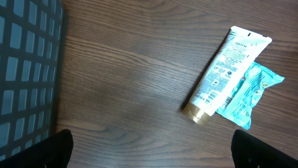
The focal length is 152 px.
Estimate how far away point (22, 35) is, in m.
0.175
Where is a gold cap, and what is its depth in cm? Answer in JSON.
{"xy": [196, 113], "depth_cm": 27.2}
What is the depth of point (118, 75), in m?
0.310
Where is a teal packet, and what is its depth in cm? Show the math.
Location: (248, 95)
Edges: (232, 120), (268, 69)
Span in the image = √((268 - 232)² + (120 - 69)²) = 62 px
Real span ≈ 11.8 cm
Depth = focal length · real span / span in the image = 152 · 11.8 / 62 = 28.9 cm
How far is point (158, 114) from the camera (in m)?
0.312
